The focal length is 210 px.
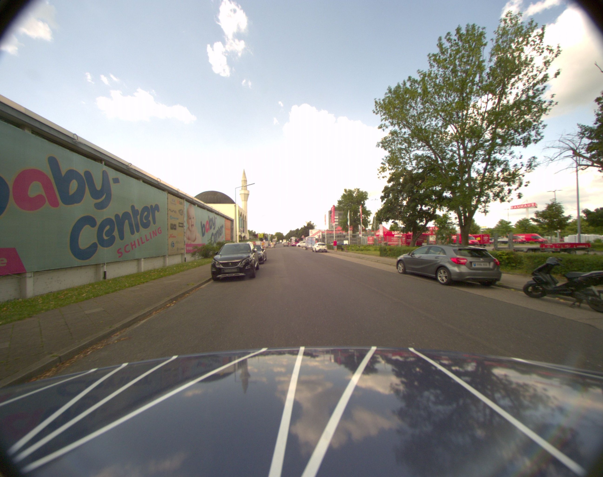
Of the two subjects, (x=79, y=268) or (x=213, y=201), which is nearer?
(x=79, y=268)

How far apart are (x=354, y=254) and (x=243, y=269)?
61.8 feet

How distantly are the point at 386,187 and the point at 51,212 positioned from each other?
1219 inches

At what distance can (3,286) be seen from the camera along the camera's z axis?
27.4ft

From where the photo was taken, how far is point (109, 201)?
13.2 m

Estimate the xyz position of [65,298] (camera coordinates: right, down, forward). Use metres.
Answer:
(-7.74, 1.87, 6.91)

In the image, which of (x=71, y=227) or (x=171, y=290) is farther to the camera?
(x=71, y=227)

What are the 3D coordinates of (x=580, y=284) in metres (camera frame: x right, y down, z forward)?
(6.39, 1.00, 4.86)

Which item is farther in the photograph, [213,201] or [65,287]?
[213,201]

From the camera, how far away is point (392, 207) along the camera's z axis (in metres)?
26.0

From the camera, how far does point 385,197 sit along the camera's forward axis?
93.4 feet

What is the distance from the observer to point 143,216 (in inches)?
655

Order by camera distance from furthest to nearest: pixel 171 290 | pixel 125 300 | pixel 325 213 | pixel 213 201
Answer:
1. pixel 325 213
2. pixel 213 201
3. pixel 171 290
4. pixel 125 300

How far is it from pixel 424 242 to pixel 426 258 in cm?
2932

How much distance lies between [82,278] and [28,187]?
514 centimetres

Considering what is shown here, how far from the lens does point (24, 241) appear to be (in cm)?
878

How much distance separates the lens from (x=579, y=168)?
1417 cm

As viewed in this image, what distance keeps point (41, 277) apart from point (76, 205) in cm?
376

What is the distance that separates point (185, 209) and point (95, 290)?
18078mm

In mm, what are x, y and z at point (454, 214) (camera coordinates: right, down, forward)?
(13169, -2320, 18381)

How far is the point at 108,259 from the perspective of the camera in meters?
13.1

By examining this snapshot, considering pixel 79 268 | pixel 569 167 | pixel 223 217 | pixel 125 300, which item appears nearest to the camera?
pixel 125 300

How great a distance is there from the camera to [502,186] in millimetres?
17272
